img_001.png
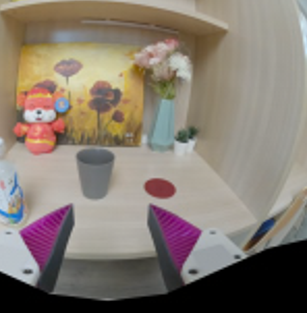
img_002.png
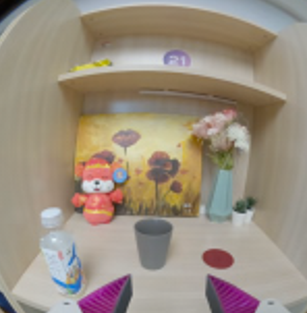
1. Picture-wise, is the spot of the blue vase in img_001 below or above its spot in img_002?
Above.
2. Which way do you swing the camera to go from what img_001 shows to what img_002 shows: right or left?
Left.
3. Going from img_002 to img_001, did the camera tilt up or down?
Down.
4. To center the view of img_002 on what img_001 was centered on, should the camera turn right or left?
Right.
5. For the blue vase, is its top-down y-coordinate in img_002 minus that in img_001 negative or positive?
Positive.
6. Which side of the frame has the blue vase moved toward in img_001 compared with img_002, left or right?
Left.
